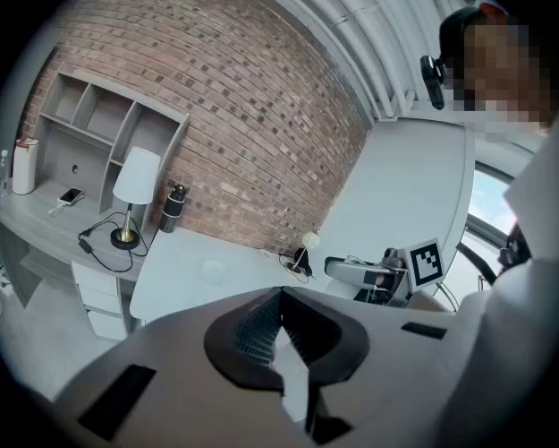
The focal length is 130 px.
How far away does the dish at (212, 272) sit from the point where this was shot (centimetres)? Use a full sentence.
From where the picture was taken, the dish at (212, 272) is about 56.4cm away.
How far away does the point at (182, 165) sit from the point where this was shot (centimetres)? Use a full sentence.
From where the picture was taken, the point at (182, 165) is about 60.4cm away.
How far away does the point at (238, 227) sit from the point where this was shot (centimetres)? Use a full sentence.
From where the picture was taken, the point at (238, 227) is about 93.3cm away.
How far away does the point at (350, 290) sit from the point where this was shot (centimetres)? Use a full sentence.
From where the picture was taken, the point at (350, 290) is about 20.0cm away.
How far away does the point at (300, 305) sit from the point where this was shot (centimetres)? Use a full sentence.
From where the picture was taken, the point at (300, 305) is about 8.3cm away.
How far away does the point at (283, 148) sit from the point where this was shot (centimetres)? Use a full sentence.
From where the picture was taken, the point at (283, 148) is about 85.6cm away.
